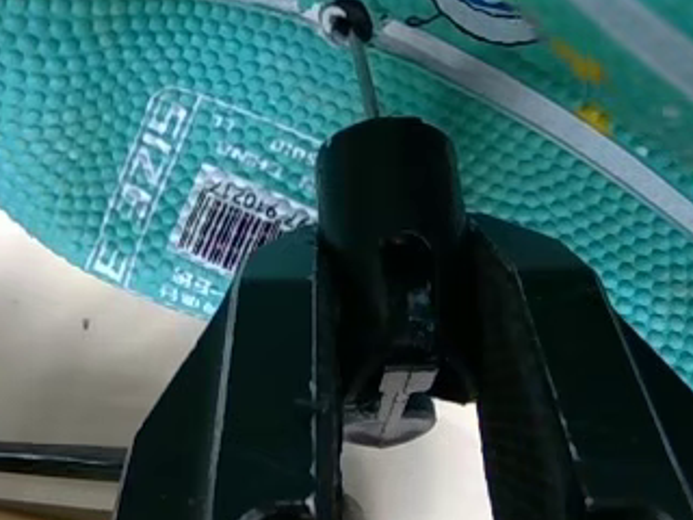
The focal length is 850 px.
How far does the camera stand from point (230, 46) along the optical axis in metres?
0.12

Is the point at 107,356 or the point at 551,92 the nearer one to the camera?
the point at 551,92

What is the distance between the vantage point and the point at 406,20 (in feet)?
0.36

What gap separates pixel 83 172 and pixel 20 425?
13.1 cm

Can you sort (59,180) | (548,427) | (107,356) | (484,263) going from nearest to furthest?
(548,427)
(484,263)
(59,180)
(107,356)

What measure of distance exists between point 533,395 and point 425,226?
2.6 cm

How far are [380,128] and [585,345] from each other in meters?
0.04

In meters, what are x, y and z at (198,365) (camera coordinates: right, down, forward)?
(-0.013, 0.009, 0.075)

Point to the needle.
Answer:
(367, 89)

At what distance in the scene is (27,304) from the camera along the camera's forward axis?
225mm

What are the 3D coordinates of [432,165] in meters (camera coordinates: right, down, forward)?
(0.010, -0.011, 0.097)

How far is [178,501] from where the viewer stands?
0.06 m

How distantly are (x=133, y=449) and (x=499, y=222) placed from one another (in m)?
0.05

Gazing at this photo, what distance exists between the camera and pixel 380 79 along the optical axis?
11.6 centimetres

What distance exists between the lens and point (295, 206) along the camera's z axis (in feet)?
0.42

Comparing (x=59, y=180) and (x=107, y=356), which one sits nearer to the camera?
(x=59, y=180)

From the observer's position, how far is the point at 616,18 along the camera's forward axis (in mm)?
62

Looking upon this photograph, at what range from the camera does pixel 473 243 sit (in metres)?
0.10
